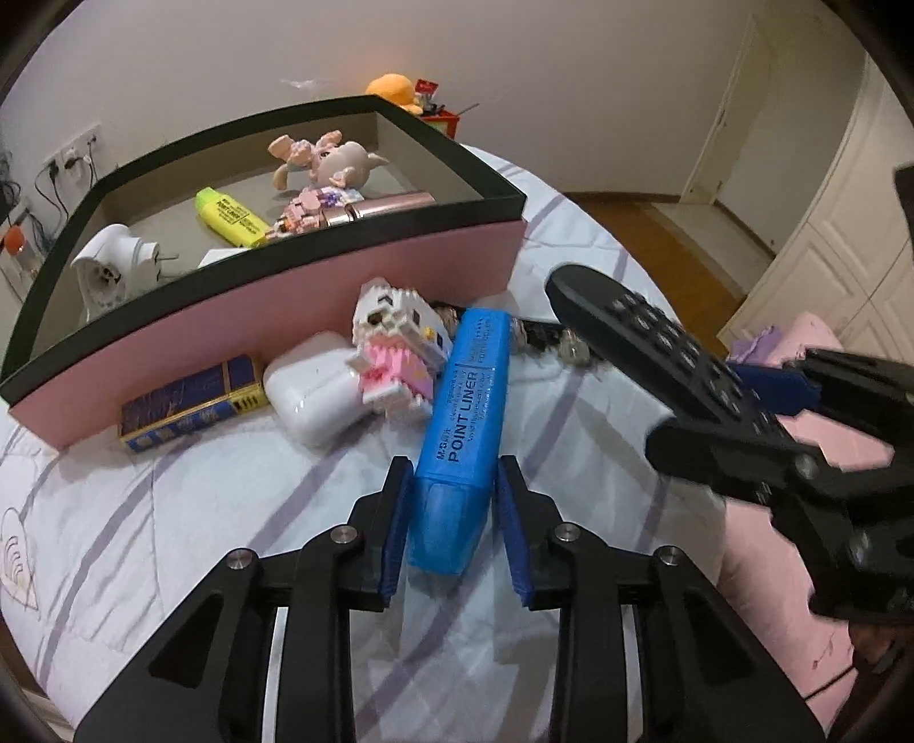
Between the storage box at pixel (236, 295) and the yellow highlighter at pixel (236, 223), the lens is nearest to the storage box.
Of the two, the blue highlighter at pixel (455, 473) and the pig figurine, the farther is the pig figurine.
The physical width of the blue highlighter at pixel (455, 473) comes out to 24 millimeters.
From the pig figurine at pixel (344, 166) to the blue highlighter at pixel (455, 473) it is 190 millimeters.
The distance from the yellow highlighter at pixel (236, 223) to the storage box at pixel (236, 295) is 108 millimeters.
